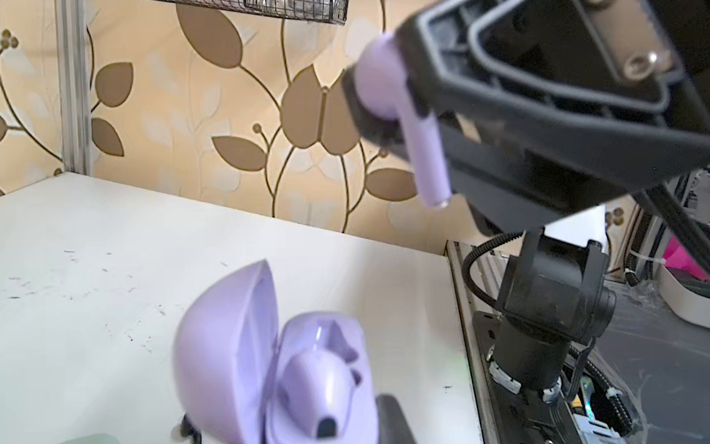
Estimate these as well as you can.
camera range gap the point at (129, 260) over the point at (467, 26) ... 0.44 meters
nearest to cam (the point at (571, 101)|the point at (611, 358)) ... The point at (571, 101)
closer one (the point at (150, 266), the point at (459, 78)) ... The point at (459, 78)
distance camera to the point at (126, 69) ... 0.72 meters
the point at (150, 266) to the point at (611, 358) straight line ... 0.57 meters
